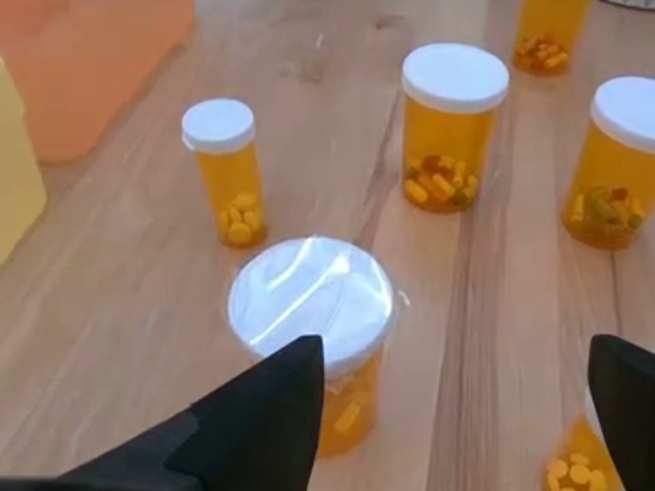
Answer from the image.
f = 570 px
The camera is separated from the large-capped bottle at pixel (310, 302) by 152 mm.
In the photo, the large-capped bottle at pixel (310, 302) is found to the left of the gripper.
